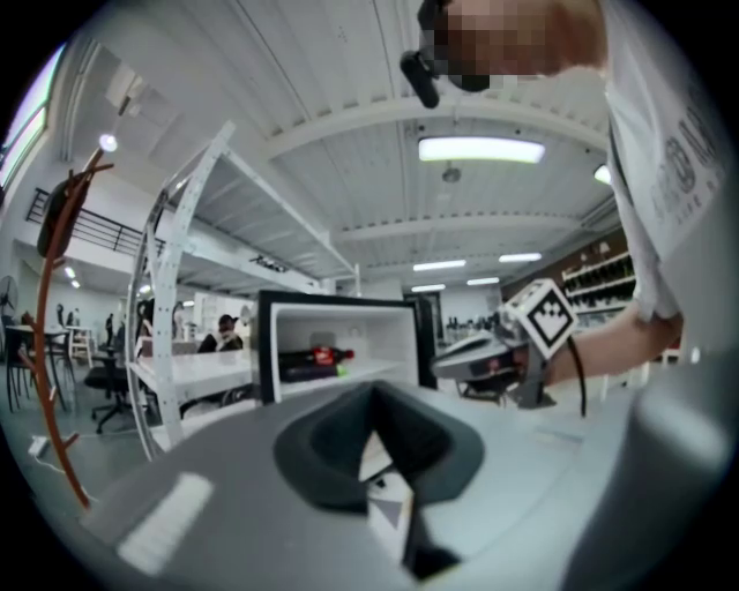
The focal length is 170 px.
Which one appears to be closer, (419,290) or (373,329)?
(373,329)

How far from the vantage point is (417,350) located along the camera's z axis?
0.486m

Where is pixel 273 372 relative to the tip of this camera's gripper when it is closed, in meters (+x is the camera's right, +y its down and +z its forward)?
(-0.164, 0.070, 0.134)

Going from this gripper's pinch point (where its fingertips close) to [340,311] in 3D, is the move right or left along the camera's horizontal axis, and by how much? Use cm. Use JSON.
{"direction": "left", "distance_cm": 7.1}

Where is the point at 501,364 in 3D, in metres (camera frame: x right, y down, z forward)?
(0.150, 0.079, 0.164)

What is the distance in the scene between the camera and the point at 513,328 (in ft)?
0.570

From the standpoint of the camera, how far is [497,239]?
3.320 m

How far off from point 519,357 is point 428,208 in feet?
9.136

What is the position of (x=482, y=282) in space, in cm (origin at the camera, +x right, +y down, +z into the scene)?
(338.8, -39.4, 476.7)

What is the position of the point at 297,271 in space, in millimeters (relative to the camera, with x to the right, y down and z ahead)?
(-873, -278, 1968)

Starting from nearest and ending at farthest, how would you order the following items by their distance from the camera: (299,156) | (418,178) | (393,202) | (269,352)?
(269,352), (299,156), (418,178), (393,202)

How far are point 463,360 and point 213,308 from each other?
17.806ft

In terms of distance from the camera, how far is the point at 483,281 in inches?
185.23

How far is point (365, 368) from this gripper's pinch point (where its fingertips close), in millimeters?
360

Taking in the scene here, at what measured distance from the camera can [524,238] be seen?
3.149 meters

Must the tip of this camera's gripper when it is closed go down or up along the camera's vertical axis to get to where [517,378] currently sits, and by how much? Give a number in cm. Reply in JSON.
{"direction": "down", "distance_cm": 5.3}

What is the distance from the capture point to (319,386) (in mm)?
320

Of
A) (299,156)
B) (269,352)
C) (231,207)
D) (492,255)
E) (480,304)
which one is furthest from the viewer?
(480,304)

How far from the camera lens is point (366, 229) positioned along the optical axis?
2.906 meters

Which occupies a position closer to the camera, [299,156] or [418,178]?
[299,156]

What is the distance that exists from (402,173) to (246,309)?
4307 mm

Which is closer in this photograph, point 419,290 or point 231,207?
point 231,207

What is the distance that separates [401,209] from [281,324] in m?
2.564

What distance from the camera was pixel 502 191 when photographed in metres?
1.918

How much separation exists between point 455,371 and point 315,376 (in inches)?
11.17

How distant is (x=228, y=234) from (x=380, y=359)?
1301mm

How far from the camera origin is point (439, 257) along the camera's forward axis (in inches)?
168.27
